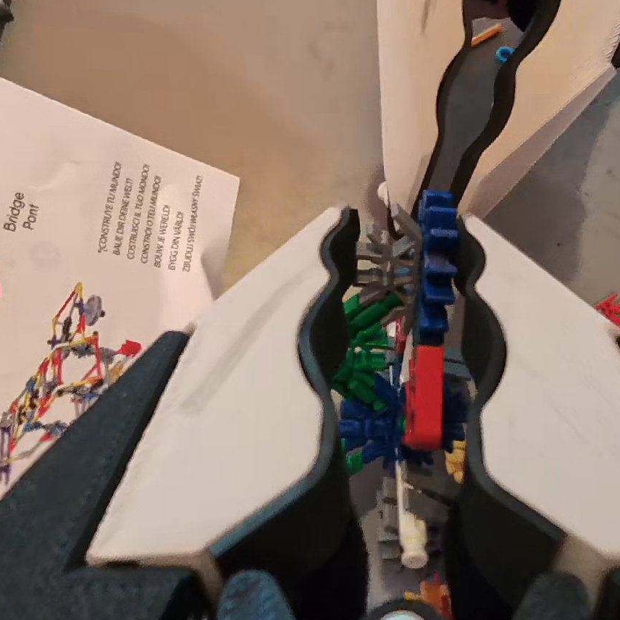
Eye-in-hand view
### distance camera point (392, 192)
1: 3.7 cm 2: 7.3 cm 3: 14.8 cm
3: 14.8 cm

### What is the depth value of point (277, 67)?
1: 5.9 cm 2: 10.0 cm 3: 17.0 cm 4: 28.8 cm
4: 28.8 cm

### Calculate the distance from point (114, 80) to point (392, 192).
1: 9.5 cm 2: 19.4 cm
2: 19.4 cm

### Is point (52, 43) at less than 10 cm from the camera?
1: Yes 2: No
2: No

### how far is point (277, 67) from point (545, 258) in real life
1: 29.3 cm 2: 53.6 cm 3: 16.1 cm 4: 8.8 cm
3: 16.1 cm

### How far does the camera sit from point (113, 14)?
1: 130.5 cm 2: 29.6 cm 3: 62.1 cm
2: 29.6 cm

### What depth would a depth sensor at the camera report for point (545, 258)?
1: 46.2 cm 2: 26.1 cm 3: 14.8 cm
2: 26.1 cm

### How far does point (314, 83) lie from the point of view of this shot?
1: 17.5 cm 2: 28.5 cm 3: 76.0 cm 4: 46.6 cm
2: 28.5 cm

